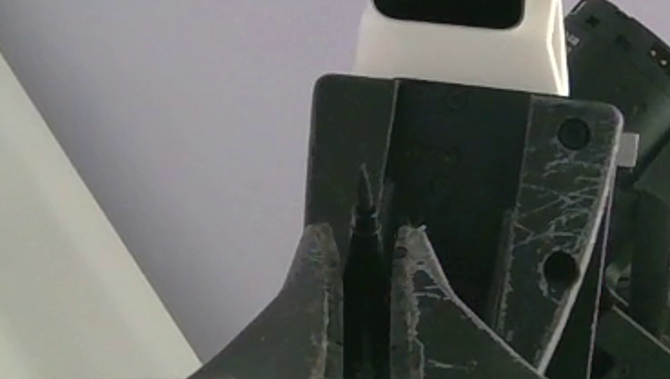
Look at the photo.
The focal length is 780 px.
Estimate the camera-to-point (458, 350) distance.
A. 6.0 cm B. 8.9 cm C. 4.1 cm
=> B
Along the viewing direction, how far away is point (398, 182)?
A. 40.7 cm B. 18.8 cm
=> B
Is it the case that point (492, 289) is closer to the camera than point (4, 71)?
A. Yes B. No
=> A
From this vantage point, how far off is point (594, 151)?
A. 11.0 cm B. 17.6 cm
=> B
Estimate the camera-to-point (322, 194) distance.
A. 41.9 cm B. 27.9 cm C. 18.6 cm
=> C
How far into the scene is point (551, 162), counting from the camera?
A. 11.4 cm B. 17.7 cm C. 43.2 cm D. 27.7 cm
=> B
